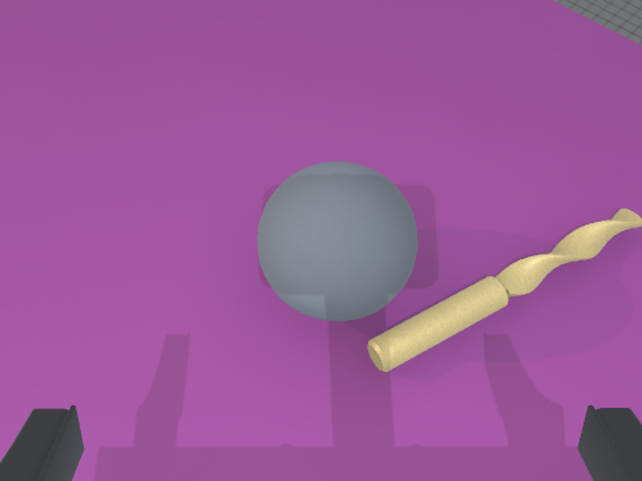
To center on the drill bit, the arm must translate right.
From the end effector fingertips to the ball it is 9.5 cm.
Moving straight along its axis, the tool tip reaches the level of the drill bit after 11.7 cm.
Compared with the fingertips, the point at (166,335) sits off to the side by 5.6 cm to the left.
The left/right displacement of the point at (277,311) relative to the tool tip is 1.5 cm to the left.
